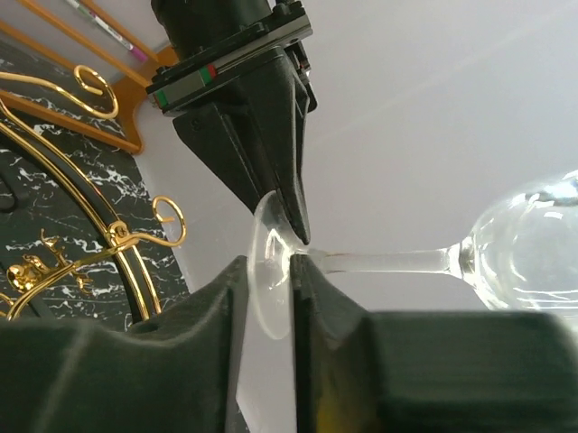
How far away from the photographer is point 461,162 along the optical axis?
2.193ft

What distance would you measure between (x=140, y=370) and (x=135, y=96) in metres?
0.90

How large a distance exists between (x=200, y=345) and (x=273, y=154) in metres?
0.11

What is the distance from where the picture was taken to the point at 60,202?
56.2cm

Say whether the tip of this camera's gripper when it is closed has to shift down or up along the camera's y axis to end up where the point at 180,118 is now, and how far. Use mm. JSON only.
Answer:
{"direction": "up", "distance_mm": 63}

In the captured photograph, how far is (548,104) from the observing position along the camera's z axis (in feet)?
2.07

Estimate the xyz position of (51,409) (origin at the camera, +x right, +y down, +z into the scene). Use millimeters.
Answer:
(-20, 16, 29)

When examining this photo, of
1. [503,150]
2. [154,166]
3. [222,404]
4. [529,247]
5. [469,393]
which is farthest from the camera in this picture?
[154,166]

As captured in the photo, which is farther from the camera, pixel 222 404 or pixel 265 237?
pixel 265 237

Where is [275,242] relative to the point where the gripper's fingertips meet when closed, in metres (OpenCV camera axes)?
(0.002, -0.007, 0.008)

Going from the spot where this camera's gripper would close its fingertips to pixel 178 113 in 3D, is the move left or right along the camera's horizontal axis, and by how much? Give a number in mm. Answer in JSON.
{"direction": "left", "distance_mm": 43}

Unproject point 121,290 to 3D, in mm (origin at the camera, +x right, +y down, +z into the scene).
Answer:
(-283, 118, 594)

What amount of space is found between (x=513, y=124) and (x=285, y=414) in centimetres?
72.5

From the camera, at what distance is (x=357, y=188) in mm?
715

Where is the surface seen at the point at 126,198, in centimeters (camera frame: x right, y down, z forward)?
(-33.0, -4.3, 71.8)

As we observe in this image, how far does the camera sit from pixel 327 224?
72.7 centimetres

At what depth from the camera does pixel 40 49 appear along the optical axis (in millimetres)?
660

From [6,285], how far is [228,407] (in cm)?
46.9

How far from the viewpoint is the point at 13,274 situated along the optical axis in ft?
0.77

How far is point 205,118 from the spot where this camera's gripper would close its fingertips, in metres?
0.07

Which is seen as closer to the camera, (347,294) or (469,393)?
(469,393)

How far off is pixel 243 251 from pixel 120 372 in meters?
0.74

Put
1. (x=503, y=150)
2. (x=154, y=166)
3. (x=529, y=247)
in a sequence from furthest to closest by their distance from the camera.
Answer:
1. (x=154, y=166)
2. (x=503, y=150)
3. (x=529, y=247)

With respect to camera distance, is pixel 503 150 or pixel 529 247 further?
pixel 503 150

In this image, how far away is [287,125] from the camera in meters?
0.15

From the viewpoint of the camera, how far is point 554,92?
0.63m

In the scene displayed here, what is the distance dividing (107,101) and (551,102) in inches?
35.59
